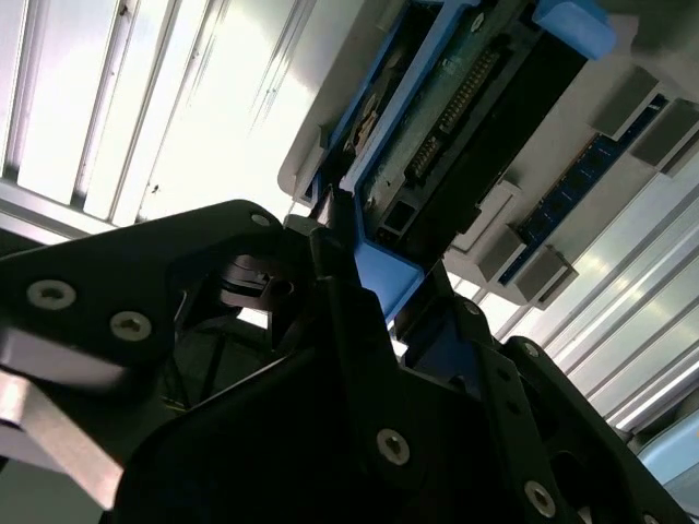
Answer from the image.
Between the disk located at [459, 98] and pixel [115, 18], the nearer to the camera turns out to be the disk located at [459, 98].
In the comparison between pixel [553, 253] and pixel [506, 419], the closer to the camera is pixel [506, 419].
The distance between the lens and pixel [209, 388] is 1194 mm.
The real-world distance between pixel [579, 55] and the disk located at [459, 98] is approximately 26 mm.
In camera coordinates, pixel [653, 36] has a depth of 111 mm.
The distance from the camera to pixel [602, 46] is 87 mm.
